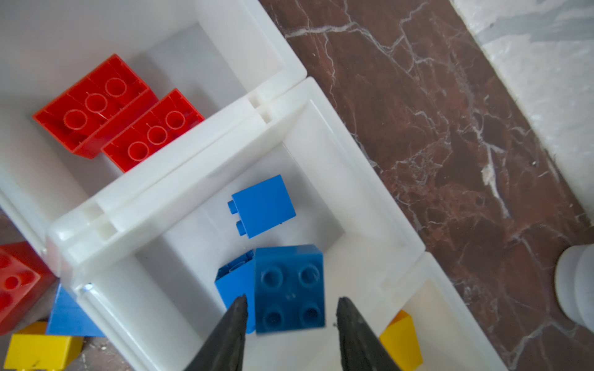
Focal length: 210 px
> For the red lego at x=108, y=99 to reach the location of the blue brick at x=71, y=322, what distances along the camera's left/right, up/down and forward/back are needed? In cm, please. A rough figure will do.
left: 2 cm, down: 14 cm, back: 1 cm
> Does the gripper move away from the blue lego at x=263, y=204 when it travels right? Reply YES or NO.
YES
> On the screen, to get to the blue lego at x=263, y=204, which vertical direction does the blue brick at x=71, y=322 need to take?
up
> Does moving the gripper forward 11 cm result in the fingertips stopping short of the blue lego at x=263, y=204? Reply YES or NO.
NO
